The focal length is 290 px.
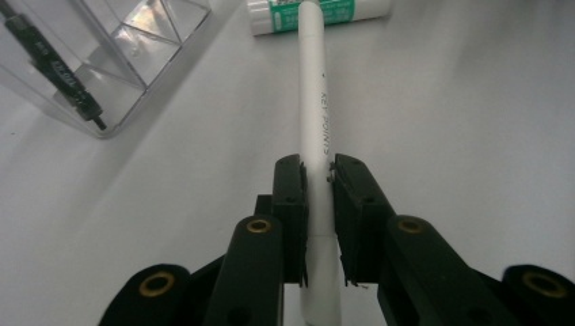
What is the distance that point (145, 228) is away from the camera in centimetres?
15.8

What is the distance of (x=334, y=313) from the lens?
82mm

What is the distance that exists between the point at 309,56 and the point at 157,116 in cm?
11.7

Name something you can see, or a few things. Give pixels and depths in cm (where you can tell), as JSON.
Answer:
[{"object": "black pen", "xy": [57, 67], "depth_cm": 14.9}, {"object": "white pen", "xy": [313, 102], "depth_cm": 10.4}, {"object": "clear plastic organizer", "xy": [102, 61]}]

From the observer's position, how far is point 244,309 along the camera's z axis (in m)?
0.050

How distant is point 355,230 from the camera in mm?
75

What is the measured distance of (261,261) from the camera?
60 millimetres

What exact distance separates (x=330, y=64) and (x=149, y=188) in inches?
5.44

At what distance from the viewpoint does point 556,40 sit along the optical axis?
19.8 cm

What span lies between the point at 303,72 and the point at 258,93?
3.23 inches

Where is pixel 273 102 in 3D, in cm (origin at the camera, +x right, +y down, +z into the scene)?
(-0.8, -3.8, 18.8)

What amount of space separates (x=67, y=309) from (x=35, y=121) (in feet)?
0.400

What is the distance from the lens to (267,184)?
0.544ft

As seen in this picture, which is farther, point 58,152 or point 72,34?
point 72,34

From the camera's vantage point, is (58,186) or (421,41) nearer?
(58,186)

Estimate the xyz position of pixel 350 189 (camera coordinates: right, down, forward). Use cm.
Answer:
(1.8, 0.8, 8.2)

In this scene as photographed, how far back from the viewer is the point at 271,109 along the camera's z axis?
0.186 metres

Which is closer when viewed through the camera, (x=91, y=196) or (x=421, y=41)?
(x=91, y=196)
